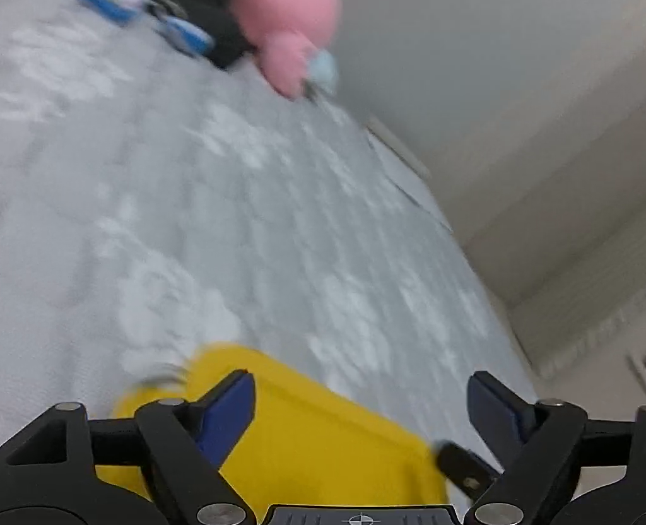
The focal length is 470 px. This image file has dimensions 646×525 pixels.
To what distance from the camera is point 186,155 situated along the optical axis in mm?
450

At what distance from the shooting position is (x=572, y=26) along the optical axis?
1.16 m

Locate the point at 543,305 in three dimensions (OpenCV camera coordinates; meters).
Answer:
(0.896, 0.178, 1.772)

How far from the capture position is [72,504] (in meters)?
0.06

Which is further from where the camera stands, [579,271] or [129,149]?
[579,271]

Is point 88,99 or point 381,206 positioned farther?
point 381,206

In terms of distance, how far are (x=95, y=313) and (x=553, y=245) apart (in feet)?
5.84

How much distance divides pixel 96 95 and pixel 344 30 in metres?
0.93

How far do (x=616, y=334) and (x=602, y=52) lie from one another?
106.3 centimetres

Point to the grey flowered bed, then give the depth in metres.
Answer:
(43, 200), 0.267 metres

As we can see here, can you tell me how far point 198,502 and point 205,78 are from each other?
63.7 centimetres

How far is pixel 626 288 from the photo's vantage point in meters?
1.55

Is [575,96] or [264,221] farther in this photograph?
[575,96]

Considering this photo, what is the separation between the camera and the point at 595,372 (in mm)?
1570

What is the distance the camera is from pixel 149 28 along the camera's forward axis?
56.4 cm

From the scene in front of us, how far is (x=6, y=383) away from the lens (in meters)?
0.18

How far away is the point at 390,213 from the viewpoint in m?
0.90

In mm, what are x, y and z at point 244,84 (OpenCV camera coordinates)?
(-132, -289, 728)
